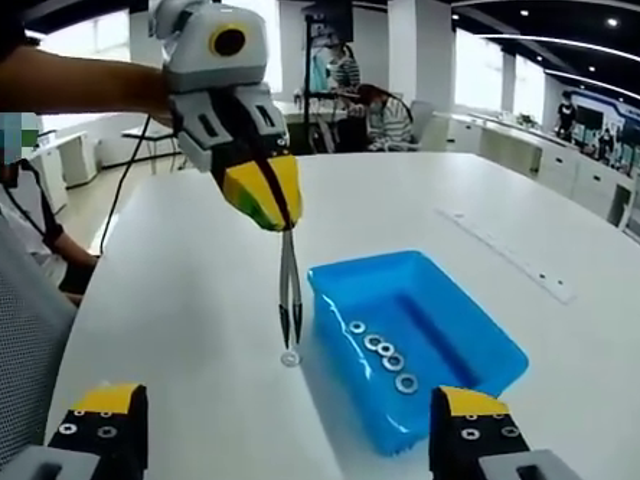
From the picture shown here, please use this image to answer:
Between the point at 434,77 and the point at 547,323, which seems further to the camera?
the point at 434,77

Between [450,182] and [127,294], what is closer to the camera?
[127,294]

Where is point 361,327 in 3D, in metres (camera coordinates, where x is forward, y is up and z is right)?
(0.271, -0.080, 0.039)

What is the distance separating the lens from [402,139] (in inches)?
85.94

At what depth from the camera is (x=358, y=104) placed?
2265 mm

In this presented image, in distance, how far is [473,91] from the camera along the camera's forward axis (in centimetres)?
447.2

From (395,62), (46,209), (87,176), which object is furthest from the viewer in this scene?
(395,62)

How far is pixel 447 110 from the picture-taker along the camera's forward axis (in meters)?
4.002

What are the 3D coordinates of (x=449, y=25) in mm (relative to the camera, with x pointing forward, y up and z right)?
(3371, 3158, 1974)

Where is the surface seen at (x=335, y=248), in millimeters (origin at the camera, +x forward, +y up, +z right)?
(406, -11, 20)

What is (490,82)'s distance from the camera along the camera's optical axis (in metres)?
4.505

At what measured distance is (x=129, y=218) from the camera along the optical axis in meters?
0.482

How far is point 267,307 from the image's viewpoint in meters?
0.297

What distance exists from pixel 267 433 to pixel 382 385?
95 mm

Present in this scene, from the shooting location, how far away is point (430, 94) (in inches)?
149.74

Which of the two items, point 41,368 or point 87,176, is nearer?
point 41,368

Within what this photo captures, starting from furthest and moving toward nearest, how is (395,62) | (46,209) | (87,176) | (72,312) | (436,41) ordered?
(395,62)
(436,41)
(87,176)
(46,209)
(72,312)

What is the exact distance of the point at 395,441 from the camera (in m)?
0.146

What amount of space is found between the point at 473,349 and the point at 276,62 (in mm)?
4540

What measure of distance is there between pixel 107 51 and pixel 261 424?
16.273ft

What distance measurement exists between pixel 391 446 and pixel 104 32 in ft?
16.839

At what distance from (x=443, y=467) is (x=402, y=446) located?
4.55 inches

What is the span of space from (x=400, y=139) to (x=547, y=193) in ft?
5.150
